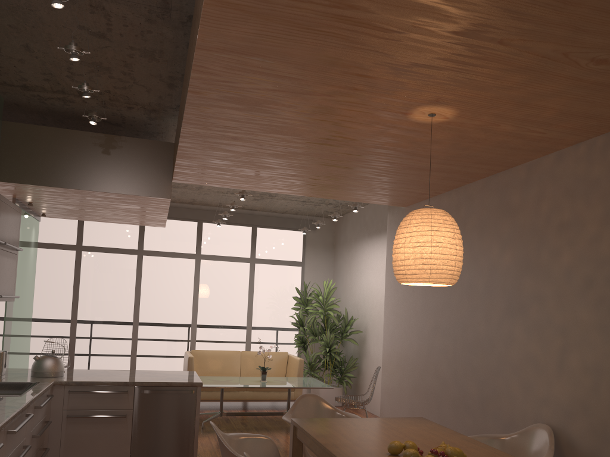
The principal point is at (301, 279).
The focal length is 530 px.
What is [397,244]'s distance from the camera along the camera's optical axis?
3061 millimetres

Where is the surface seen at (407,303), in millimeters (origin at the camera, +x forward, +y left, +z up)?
(5787, -1173, -261)

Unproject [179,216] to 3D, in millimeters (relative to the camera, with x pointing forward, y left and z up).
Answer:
(9576, 2224, 1153)

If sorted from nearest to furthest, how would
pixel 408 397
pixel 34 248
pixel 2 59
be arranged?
pixel 2 59
pixel 408 397
pixel 34 248

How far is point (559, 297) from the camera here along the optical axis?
11.9 ft

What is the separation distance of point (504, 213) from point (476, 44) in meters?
2.18

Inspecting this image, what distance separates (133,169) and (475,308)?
350cm

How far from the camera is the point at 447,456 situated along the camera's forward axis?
2.71 meters

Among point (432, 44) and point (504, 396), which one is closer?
point (432, 44)

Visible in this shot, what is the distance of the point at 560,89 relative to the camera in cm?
275

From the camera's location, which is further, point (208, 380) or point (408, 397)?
point (208, 380)

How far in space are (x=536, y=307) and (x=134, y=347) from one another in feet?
23.8

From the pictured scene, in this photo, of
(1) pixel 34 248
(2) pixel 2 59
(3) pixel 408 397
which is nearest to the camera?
(2) pixel 2 59

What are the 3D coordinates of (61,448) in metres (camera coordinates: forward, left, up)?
(4.26, 1.94, -1.37)

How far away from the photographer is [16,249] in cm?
400

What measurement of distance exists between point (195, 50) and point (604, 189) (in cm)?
261

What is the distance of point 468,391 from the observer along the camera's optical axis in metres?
4.60

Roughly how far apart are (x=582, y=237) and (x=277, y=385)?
4.39 metres

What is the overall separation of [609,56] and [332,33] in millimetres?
1268

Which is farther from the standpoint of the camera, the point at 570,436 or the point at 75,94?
the point at 75,94

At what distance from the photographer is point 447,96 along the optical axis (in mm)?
2896

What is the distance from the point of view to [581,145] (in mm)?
3538

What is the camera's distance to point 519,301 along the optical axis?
13.2ft
